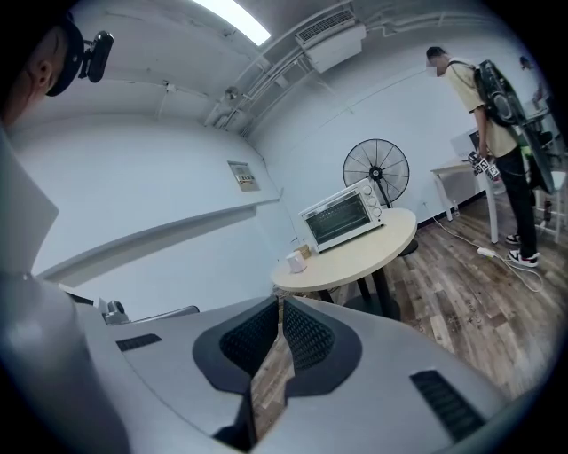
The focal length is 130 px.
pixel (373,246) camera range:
19.2 inches
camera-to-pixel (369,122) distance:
56.6 inches
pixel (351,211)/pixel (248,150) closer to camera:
pixel (351,211)
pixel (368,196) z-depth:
23.7 inches
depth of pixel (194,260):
42.8 inches
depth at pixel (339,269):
19.2 inches
